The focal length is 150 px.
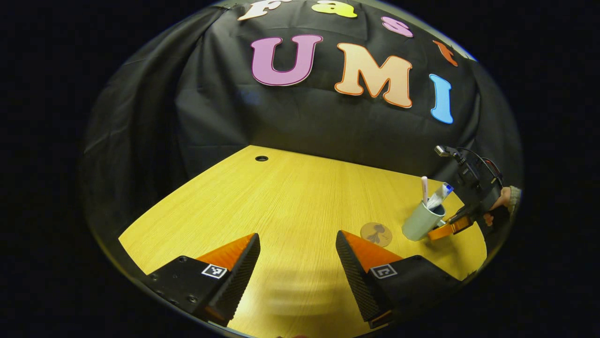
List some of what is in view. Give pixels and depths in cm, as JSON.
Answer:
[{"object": "desktop", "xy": [281, 201], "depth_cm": 37.3}, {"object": "coaster", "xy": [376, 234], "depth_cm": 29.5}, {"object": "cup", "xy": [418, 226], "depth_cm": 25.7}]

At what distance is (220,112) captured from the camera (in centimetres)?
55.0

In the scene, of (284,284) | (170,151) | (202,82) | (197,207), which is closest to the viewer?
(284,284)

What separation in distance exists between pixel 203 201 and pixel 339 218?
0.346 metres

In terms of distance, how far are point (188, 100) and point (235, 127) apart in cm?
31.4

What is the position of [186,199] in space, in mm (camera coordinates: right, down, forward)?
(-299, 80, 312)

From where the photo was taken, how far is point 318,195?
1.360 ft

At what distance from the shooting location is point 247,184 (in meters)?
0.417

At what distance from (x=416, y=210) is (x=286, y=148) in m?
0.553

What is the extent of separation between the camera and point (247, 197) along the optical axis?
14.43 inches

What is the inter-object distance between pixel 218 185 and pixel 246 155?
0.748 feet

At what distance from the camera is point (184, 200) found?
1.007 ft

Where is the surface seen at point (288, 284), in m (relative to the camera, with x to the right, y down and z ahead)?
(-0.016, 0.207, 0.180)

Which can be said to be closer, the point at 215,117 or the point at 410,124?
the point at 410,124

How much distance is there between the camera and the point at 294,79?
45.8 cm

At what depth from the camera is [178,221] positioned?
0.802 ft

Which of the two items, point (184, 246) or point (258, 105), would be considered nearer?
point (184, 246)

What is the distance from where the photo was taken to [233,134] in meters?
0.609
